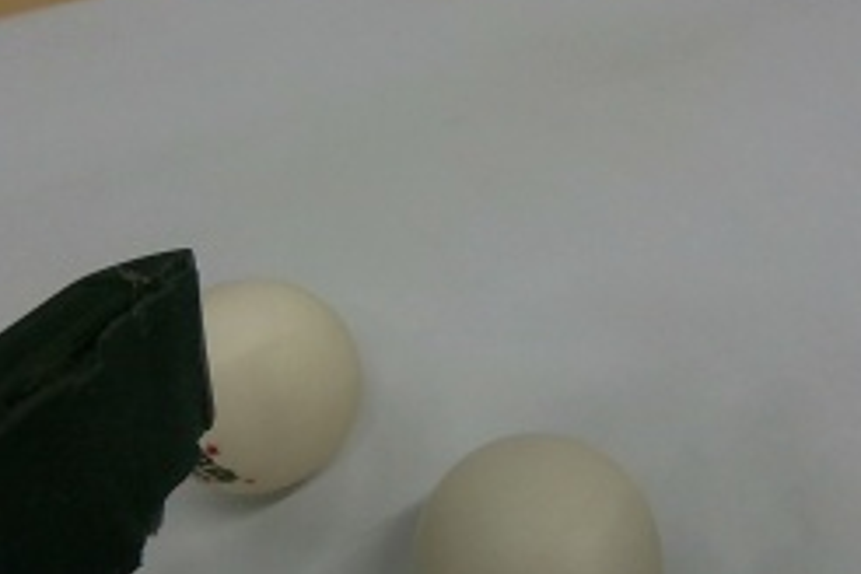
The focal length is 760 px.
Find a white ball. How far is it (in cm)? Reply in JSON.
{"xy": [533, 540], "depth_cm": 10.8}
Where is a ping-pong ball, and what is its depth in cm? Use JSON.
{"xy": [281, 351], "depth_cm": 13.3}
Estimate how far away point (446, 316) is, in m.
0.185
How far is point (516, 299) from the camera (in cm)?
19.0
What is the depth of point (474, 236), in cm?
20.6
